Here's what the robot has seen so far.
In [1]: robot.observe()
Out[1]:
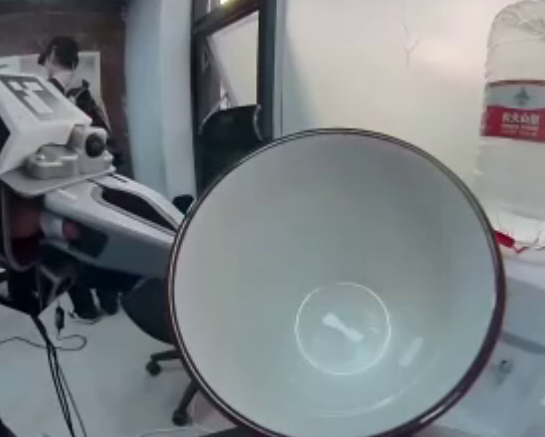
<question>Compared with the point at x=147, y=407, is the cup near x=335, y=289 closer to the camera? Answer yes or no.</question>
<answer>Yes.</answer>
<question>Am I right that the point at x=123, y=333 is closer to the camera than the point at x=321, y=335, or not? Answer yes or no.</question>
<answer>No.</answer>
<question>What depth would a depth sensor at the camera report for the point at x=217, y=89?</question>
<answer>Somewhere near 8.1 ft.</answer>
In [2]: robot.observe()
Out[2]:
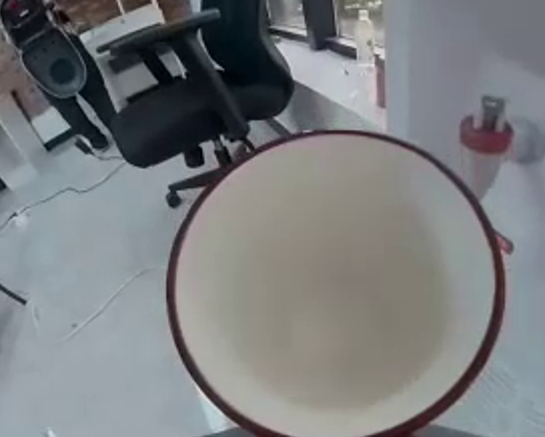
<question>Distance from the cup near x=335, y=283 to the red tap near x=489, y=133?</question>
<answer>Close to 0.3 ft.</answer>
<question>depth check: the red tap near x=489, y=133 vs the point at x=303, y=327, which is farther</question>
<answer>I think the red tap near x=489, y=133.</answer>
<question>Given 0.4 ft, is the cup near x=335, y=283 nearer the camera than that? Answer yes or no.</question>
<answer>Yes.</answer>
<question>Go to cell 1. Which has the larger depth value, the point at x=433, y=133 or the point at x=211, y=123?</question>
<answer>The point at x=211, y=123 is farther.</answer>
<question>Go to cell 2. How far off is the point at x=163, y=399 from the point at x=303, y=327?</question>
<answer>Straight line: 3.0 ft.</answer>
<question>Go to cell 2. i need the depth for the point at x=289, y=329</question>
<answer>I'd say 0.3 ft.</answer>
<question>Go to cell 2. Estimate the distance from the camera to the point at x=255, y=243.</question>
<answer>Roughly 0.3 ft.</answer>
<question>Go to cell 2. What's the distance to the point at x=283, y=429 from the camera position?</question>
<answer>It's about 0.2 ft away.</answer>
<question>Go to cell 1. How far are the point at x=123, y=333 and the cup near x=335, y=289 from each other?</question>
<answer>About 6.7 ft.</answer>
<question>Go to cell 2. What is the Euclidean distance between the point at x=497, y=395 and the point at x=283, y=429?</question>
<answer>Close to 0.9 ft.</answer>
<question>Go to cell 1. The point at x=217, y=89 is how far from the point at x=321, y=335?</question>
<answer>Approximately 8.7 ft.</answer>
